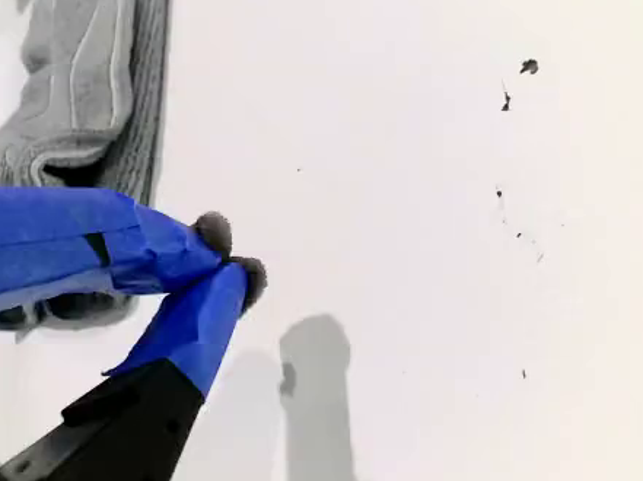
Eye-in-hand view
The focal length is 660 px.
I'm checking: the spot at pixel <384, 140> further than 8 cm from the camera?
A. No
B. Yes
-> B
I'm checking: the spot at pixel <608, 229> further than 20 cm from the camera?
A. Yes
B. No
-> B
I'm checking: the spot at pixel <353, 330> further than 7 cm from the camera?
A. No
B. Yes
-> B
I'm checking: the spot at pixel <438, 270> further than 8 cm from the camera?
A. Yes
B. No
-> A
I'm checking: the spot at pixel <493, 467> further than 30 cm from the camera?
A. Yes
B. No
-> B
